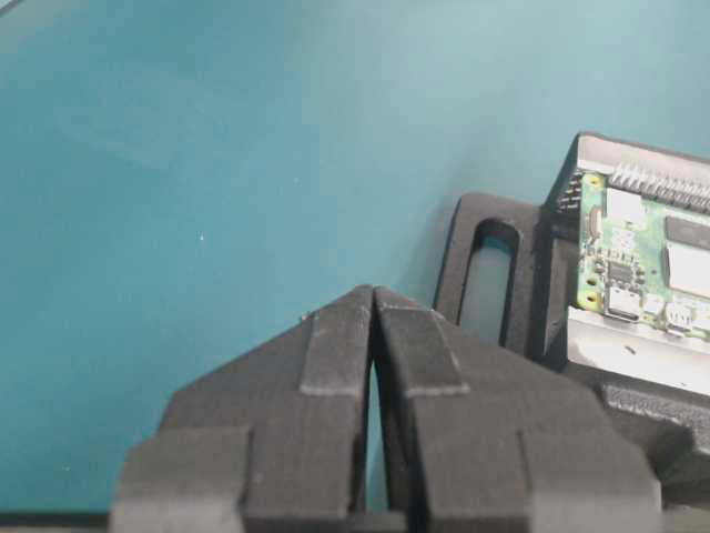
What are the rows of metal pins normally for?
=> Making electrical connections
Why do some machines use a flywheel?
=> A flywheel stores rotational energy and helps keep the machine's speed steady.
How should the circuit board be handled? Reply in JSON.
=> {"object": "circuit board", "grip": "hold by the edges", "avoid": "pressing on the chips or bending the pins"}
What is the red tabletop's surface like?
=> The tabletop is actually teal, and it looks smooth with a few small specks.
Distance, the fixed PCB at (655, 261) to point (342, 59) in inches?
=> 7.4in
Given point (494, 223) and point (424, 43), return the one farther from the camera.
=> point (424, 43)
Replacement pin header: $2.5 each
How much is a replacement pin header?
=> A replacement pin header costs $2.5.
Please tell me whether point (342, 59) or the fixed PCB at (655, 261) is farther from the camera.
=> point (342, 59)
